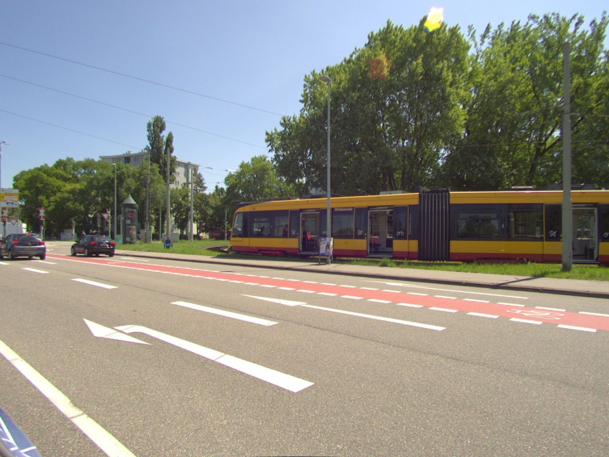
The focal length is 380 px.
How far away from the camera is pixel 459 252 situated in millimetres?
16720

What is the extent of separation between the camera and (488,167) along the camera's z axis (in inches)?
1101

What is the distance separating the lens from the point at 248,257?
2273 cm

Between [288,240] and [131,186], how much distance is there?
65401 mm

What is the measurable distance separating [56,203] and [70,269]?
2907 inches

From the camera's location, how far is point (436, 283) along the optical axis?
40.6 feet

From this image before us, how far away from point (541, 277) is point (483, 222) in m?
6.69

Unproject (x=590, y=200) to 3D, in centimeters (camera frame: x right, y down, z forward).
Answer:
(1191, -114, 1598)

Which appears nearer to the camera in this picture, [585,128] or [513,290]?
[513,290]

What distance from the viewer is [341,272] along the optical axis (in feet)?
48.7

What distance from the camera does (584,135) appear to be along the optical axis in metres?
26.9

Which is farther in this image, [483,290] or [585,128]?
[585,128]

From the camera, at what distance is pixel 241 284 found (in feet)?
36.5

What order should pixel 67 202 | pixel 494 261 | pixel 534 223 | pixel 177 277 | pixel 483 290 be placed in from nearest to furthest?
1. pixel 483 290
2. pixel 177 277
3. pixel 494 261
4. pixel 534 223
5. pixel 67 202

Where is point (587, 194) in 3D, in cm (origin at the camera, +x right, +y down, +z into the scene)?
(1178, -138, 1602)

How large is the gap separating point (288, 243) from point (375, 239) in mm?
4873

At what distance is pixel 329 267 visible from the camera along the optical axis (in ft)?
54.9

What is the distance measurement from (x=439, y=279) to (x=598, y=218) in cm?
877

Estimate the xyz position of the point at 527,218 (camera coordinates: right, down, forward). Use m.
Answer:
(10.83, -0.49, 18.61)

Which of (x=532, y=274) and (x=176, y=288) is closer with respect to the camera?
(x=176, y=288)

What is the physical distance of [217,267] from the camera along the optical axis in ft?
60.1

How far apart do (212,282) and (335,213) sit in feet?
31.3

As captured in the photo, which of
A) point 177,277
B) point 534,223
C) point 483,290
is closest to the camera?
point 483,290
